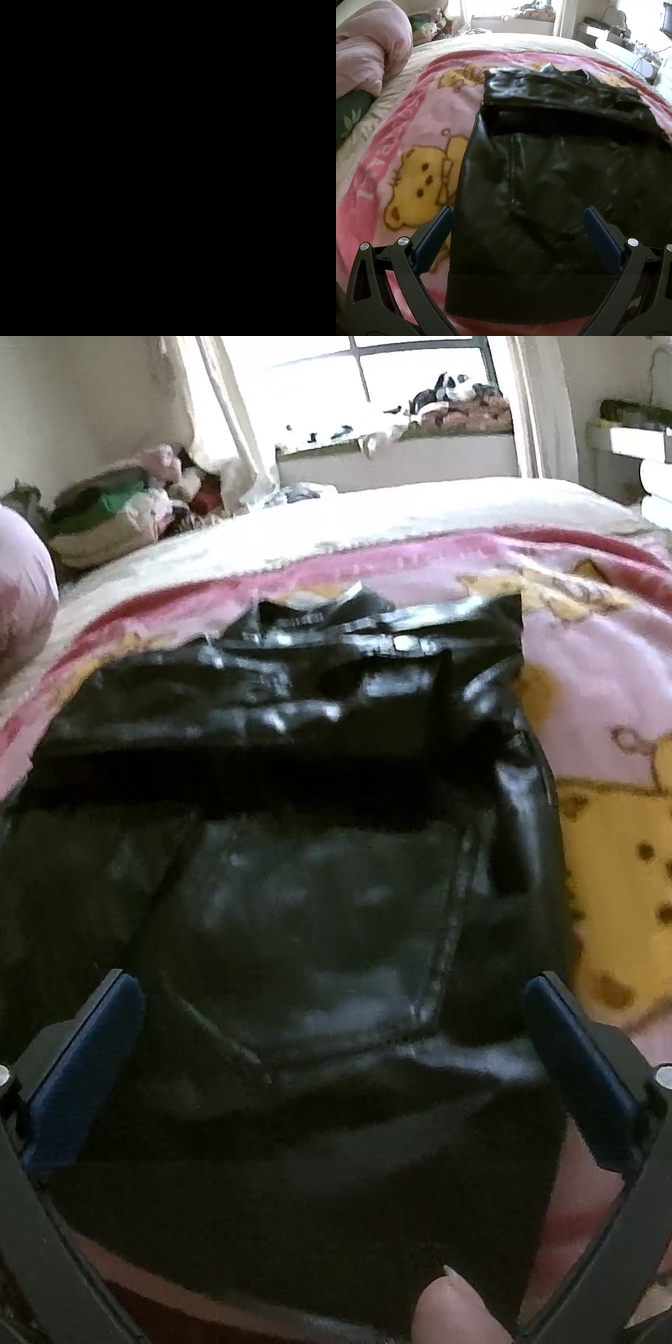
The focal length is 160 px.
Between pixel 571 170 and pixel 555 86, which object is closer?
pixel 571 170

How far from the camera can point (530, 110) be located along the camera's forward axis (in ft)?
0.790

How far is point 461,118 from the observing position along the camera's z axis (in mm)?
285

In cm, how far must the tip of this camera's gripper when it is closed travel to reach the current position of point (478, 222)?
4.3

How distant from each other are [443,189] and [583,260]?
176 millimetres

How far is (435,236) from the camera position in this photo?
0.279ft

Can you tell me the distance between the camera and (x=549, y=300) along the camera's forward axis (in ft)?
0.324

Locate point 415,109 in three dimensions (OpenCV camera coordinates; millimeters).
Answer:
(-216, -139, 324)

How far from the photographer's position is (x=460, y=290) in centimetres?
10.3

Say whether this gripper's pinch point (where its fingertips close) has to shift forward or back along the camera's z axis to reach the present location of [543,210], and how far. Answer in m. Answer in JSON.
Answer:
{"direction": "forward", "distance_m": 0.026}

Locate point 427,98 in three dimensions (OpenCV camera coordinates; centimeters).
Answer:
(-19.8, -17.3, 34.7)

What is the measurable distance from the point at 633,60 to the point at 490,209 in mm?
2036

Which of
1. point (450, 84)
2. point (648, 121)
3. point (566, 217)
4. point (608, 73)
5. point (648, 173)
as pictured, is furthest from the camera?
point (608, 73)

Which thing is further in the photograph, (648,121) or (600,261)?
(648,121)

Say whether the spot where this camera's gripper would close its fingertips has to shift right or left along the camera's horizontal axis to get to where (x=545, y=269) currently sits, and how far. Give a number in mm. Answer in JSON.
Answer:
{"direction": "right", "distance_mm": 24}

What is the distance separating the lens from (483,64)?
482 millimetres

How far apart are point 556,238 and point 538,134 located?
0.507 feet

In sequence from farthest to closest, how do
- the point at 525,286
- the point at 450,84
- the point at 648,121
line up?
the point at 450,84
the point at 648,121
the point at 525,286

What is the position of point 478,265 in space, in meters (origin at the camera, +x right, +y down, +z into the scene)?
(-0.023, 0.084, 0.118)

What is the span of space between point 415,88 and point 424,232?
47.4 centimetres

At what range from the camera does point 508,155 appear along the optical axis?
0.665 feet

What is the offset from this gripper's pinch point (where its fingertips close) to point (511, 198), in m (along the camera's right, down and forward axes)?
(-0.003, 0.000, 0.034)

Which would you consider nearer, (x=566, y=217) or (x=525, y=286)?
(x=525, y=286)

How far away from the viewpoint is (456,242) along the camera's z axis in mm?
129

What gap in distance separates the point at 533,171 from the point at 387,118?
40.0 cm

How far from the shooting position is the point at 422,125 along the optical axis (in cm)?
28.0

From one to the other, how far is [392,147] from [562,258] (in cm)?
31.7
